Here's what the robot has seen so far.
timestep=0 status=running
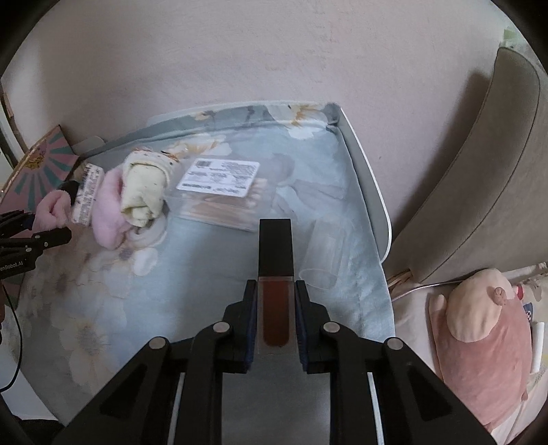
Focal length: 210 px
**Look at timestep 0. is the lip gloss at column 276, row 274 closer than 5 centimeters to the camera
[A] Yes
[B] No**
[B] No

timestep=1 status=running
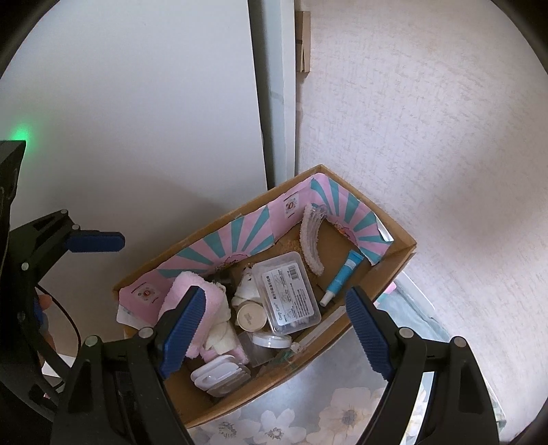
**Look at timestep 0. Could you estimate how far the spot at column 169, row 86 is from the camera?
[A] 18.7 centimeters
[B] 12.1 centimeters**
[A] 18.7 centimeters

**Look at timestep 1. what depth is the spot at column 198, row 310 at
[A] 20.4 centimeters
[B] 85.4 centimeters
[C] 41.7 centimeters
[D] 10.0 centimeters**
[D] 10.0 centimeters

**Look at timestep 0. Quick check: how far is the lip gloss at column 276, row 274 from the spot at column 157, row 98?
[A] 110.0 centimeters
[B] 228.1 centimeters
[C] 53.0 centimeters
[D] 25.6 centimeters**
[D] 25.6 centimeters

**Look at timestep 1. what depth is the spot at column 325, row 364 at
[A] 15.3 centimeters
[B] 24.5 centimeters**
[B] 24.5 centimeters

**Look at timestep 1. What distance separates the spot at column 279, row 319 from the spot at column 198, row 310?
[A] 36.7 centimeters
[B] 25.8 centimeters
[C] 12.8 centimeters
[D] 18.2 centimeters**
[C] 12.8 centimeters

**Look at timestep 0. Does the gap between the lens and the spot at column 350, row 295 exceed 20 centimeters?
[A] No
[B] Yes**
[A] No

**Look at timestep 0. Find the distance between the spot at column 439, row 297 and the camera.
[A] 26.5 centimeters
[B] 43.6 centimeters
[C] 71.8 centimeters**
[A] 26.5 centimeters

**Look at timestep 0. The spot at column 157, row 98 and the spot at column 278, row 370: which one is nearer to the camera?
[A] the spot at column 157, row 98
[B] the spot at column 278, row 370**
[B] the spot at column 278, row 370

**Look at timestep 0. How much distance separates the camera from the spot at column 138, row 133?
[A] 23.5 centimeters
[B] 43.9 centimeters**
[A] 23.5 centimeters

